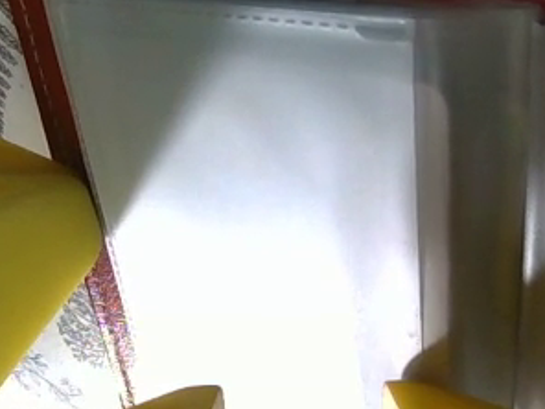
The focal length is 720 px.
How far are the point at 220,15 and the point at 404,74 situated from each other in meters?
0.024

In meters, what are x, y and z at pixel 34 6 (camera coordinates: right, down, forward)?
(-0.037, -0.031, 0.111)

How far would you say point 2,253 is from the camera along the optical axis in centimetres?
10.8

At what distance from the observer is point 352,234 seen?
8.5 cm

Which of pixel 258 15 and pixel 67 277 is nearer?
pixel 258 15

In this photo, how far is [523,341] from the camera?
0.273ft

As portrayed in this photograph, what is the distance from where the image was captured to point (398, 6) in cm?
6.8

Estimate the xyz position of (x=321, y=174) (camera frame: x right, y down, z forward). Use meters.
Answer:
(0.006, -0.004, 0.083)

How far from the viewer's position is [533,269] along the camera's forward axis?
7.8cm

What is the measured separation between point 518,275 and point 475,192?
0.040 feet

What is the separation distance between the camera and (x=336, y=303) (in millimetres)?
93

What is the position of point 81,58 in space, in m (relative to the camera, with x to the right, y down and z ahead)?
(-0.027, -0.021, 0.102)

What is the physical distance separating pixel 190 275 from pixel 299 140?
37 mm

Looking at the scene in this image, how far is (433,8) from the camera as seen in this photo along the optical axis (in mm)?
67

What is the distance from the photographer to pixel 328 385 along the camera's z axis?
104mm

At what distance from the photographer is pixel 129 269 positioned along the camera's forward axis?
0.402 feet

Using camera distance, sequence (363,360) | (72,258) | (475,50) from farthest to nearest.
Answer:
(72,258) → (363,360) → (475,50)

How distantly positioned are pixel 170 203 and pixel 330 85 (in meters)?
0.038

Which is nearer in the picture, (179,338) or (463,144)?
(463,144)

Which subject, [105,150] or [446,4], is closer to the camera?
[446,4]

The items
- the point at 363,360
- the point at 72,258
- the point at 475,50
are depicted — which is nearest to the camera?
the point at 475,50
